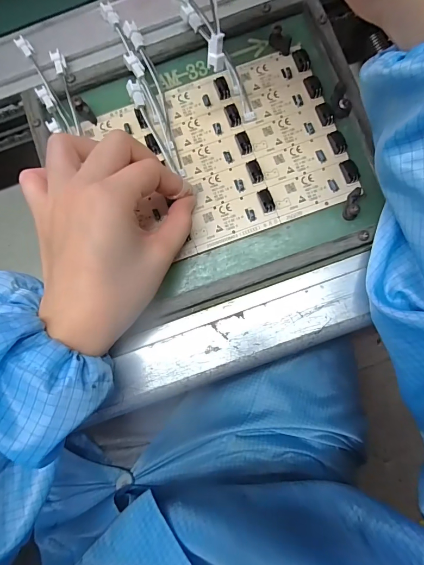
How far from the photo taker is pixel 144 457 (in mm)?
411

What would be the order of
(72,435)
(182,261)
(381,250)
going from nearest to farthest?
(381,250) → (182,261) → (72,435)

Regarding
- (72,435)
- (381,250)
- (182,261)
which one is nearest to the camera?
(381,250)

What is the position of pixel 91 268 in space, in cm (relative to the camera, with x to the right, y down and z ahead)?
(-6.5, -0.8, 17.8)

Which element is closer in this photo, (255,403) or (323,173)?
(323,173)

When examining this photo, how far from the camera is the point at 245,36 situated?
0.867ft

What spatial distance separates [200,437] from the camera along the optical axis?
1.354 ft

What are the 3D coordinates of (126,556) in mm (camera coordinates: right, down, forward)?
(-67, 217, 261)

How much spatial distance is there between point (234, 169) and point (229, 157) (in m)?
0.011

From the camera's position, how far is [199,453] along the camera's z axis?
40.1cm

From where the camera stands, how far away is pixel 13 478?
209 mm

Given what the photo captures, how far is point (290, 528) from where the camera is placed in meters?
0.253

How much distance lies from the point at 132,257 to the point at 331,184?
0.518 feet

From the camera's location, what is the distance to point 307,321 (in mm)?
226

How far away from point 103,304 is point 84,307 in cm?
1.0

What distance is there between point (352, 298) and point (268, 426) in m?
0.242

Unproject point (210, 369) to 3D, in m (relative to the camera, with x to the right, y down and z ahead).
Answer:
(-0.001, 0.059, 0.225)

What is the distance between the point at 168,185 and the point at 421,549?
26.9 cm

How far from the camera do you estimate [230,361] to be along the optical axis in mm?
225

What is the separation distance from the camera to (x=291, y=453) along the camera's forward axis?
39.9 cm

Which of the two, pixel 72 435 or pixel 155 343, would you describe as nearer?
pixel 155 343

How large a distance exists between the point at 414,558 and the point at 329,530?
0.199 feet

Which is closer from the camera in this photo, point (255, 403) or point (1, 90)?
point (1, 90)
